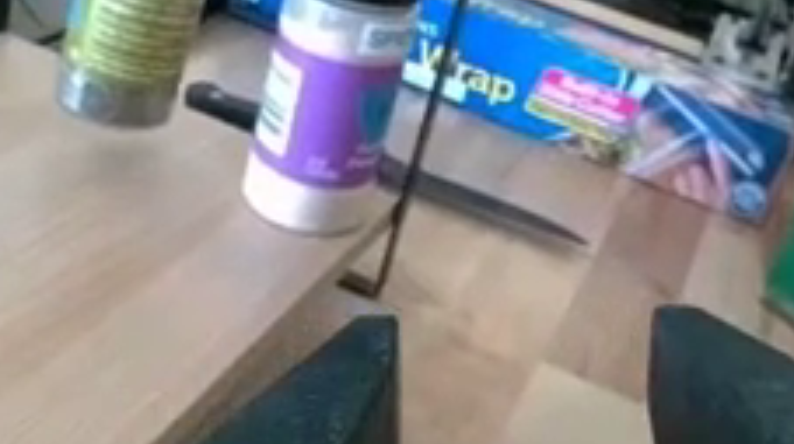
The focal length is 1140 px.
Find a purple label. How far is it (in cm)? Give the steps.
Position in the image: (327, 99)
Opposite edges: (264, 106), (387, 131)
Size in the image = √((387 - 264)² + (131 - 106)²) = 126 px
True size ≈ 4.4 cm
Distance = focal length × true size / size in the image = 1140 × 4.4 / 126 = 39.8 cm
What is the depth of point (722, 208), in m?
0.61
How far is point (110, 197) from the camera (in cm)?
39.7
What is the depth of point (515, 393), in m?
0.43
